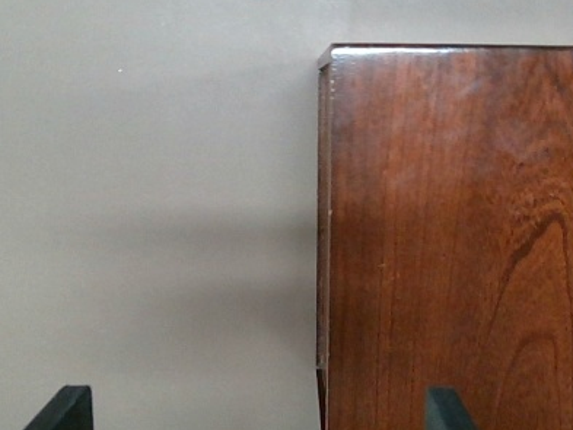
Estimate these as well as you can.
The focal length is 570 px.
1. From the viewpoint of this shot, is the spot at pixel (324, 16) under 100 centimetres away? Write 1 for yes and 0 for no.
1
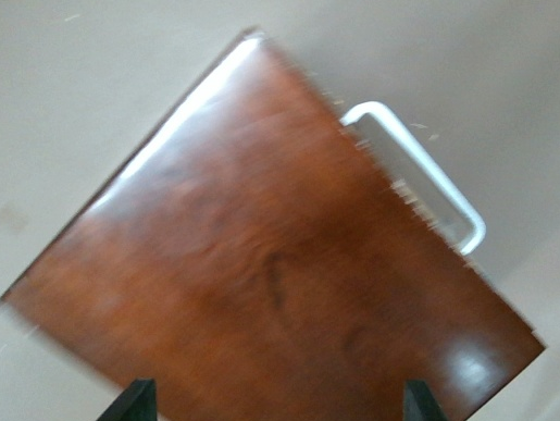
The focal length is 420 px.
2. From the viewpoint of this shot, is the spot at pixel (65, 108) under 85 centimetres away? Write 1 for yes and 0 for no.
1
